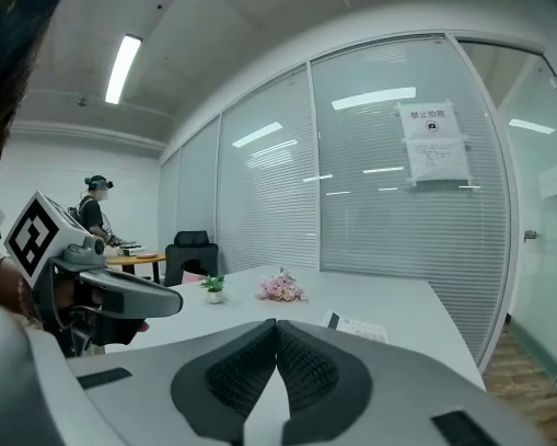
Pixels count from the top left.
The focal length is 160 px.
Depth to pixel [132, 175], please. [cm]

~280.0 centimetres.

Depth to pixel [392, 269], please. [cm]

~80.3 centimetres.

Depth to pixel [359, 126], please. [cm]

~94.1 centimetres.

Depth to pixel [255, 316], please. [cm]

~45.4 centimetres.

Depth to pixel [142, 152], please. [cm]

~296.4 centimetres.

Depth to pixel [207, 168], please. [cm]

~190.7 centimetres.

